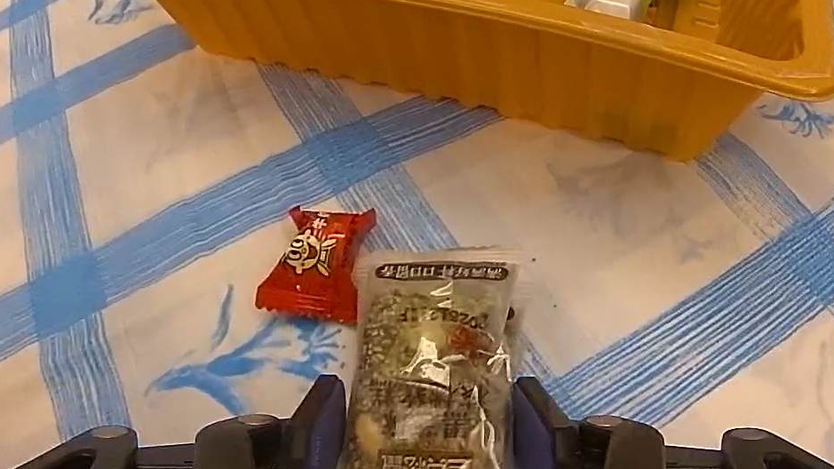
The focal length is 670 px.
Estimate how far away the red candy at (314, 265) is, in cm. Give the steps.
True size: about 3.1 cm
Edges: (304, 316), (325, 212)
Apparent size = sqrt((325 - 304)^2 + (316 - 212)^2) = 106 px
Depth = focal length * true size / apparent size = 670 * 3.1 / 106 = 19.6 cm
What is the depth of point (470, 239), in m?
0.207
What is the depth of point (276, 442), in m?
0.092
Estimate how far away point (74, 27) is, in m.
0.310
